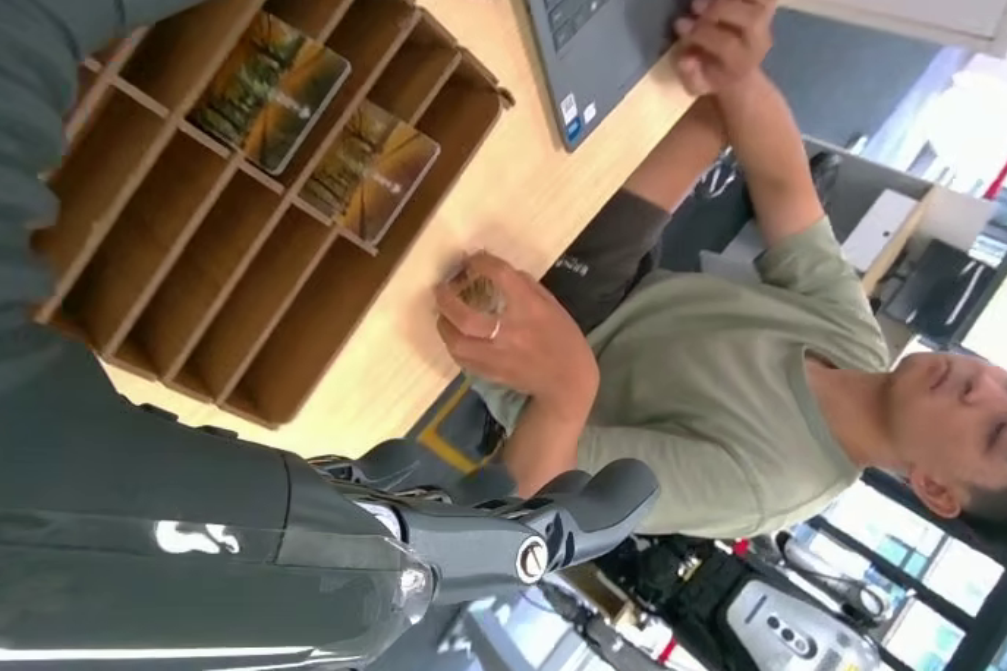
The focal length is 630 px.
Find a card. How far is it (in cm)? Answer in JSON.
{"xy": [380, 157], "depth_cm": 28.6}
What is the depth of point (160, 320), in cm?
28.3
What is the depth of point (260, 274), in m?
0.294
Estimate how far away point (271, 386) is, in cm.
31.1
